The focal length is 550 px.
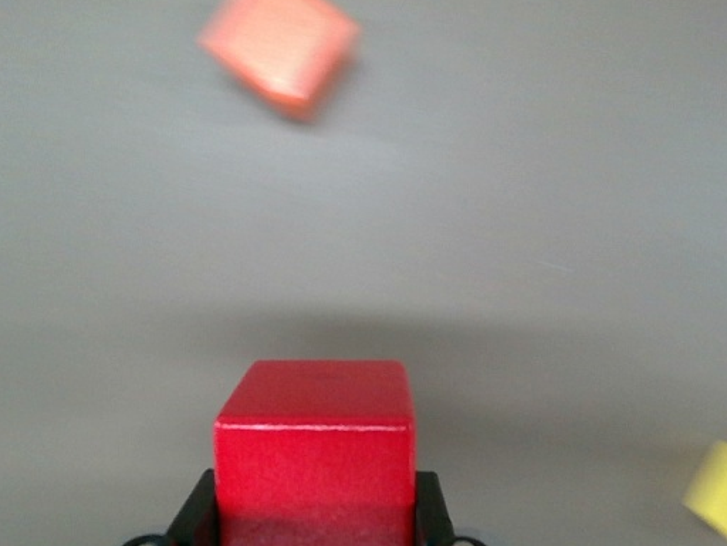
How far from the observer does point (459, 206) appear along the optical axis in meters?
0.329

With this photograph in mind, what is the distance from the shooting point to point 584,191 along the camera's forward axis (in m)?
0.331

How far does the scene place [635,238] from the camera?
334 mm

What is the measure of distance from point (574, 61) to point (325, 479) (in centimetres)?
28.9

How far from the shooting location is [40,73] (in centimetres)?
31.1

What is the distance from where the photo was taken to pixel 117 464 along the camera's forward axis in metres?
0.337

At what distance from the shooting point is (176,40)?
312 millimetres

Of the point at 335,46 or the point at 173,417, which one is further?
the point at 173,417

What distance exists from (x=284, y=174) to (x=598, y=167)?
0.185 metres

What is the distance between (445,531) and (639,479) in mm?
290

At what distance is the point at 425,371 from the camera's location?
1.112ft

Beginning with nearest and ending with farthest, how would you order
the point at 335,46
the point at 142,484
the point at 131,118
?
the point at 335,46 → the point at 131,118 → the point at 142,484

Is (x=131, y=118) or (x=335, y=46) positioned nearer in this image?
(x=335, y=46)

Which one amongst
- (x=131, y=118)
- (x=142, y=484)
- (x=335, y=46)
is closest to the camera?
(x=335, y=46)

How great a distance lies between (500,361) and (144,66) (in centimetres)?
27.2

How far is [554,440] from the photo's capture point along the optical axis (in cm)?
34.7

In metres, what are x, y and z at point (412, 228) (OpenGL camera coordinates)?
(0.029, 0.026, -0.329)

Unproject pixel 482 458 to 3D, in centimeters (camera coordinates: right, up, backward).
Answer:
(7.5, -11.8, -34.6)

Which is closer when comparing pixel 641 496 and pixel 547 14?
pixel 547 14

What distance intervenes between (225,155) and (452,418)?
0.690 feet

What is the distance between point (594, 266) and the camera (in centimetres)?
33.5

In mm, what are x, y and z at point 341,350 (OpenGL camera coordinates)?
(-13, -47, -335)

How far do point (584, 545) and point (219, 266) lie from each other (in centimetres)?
29.6
